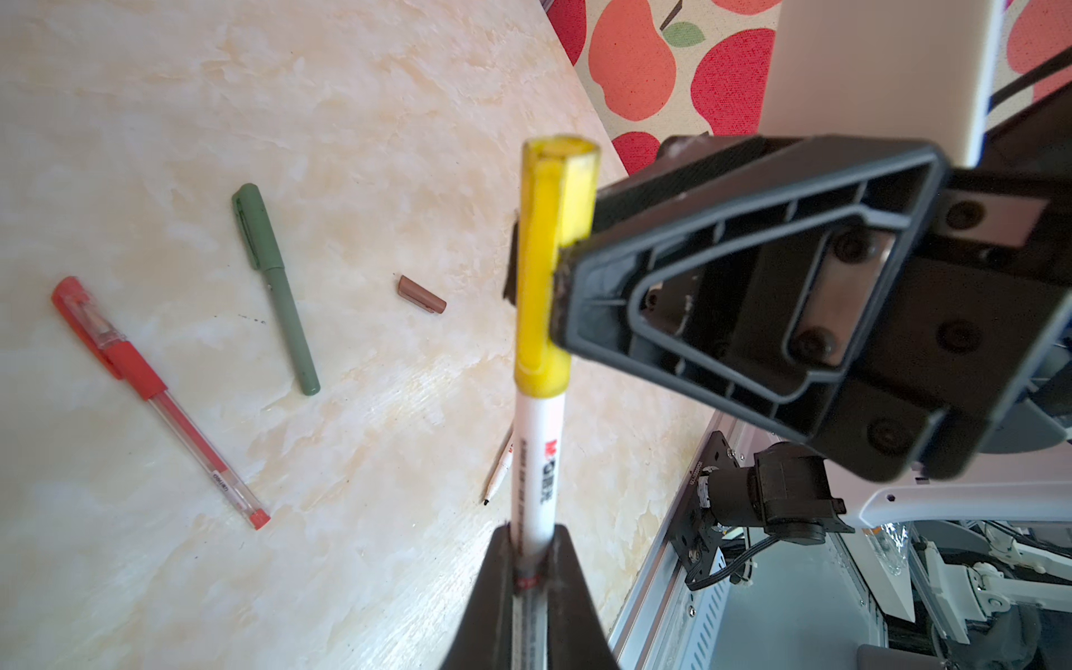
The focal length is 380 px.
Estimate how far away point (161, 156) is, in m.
0.232
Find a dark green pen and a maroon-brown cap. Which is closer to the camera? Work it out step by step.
Dark green pen: pixel (278, 291), depth ~ 24.2 cm
Maroon-brown cap: pixel (422, 295), depth ~ 30.7 cm
Comparison: 24.2 < 30.7
Closer: dark green pen
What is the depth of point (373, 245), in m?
0.304
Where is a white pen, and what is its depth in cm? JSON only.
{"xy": [537, 458], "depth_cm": 7.2}
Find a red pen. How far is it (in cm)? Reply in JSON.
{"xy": [151, 388], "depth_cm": 19.3}
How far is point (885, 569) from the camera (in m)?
0.712
